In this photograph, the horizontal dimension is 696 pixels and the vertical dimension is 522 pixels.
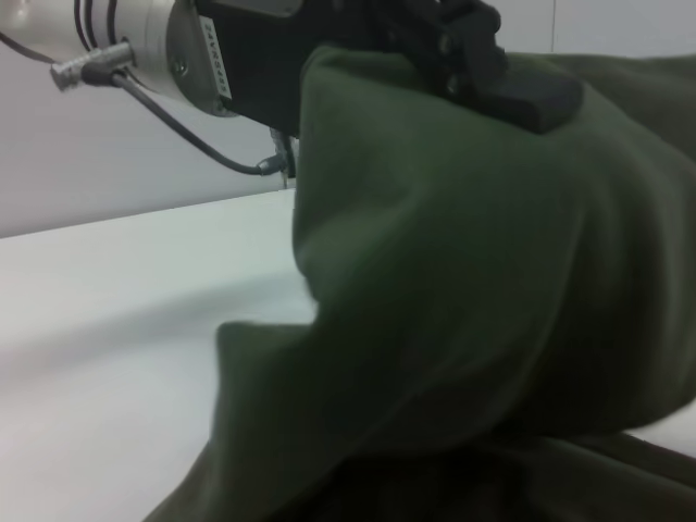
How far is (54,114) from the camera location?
0.690 m

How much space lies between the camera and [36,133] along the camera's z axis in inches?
27.18

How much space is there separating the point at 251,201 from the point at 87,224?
18.1 cm

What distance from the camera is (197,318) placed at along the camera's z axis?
51.0cm

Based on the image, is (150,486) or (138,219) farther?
(138,219)

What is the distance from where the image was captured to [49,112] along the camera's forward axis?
27.07 inches

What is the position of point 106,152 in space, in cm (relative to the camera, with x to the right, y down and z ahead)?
(-27.1, -12.0, 72.4)

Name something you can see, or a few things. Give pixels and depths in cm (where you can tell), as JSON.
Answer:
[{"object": "table", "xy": [110, 327], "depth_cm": 50.5}, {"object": "navy green shirt", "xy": [468, 306]}]

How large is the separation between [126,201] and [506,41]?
0.514m

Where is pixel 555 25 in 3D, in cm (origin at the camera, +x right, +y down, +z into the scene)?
(26.4, -31.2, 87.5)

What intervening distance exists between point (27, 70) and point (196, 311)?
339 mm

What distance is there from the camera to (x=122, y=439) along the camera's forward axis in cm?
37.8

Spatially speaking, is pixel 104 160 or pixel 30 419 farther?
pixel 104 160

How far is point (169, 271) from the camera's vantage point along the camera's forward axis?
0.599m

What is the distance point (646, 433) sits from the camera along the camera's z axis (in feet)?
1.153

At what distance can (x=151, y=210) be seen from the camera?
0.766 meters

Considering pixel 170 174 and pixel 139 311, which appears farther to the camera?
pixel 170 174

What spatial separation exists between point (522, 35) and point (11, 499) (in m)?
0.776
